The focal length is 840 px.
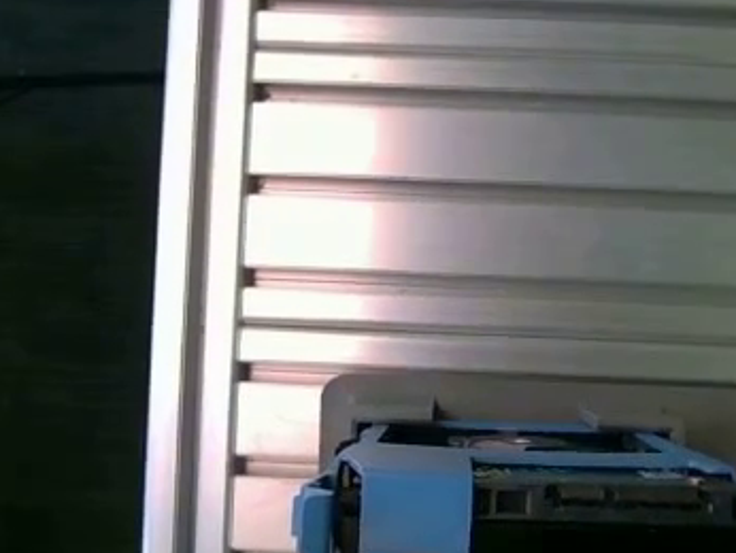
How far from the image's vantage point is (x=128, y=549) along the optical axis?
3.928 feet

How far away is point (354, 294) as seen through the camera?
359 millimetres

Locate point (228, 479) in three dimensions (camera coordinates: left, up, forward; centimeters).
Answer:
(5.8, -8.6, 36.0)

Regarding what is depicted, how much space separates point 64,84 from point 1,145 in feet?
0.48

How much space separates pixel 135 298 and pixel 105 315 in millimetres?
49

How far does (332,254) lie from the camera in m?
0.36

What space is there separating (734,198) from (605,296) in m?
0.07

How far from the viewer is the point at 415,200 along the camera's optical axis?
0.36 metres

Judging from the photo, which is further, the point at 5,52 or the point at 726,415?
the point at 5,52

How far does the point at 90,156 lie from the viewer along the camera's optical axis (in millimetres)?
1239

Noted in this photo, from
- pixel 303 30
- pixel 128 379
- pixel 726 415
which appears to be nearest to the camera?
pixel 726 415

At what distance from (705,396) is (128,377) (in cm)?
99.9

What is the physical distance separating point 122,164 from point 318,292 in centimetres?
94.5

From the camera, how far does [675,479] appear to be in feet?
0.69

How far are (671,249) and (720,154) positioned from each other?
4.6cm

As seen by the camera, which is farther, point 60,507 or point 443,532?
point 60,507

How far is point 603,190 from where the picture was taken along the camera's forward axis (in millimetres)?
350

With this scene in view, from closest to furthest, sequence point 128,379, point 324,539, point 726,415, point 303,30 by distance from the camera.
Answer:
point 324,539 → point 726,415 → point 303,30 → point 128,379

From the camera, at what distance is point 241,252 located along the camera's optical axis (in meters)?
0.37

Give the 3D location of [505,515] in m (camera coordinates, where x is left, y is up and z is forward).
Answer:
(-0.033, -0.057, 0.196)

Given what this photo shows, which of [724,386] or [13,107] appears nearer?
[724,386]

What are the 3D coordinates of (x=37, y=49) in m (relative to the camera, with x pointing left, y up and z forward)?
(0.478, 0.329, 1.272)

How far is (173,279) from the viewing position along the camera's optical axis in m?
0.37
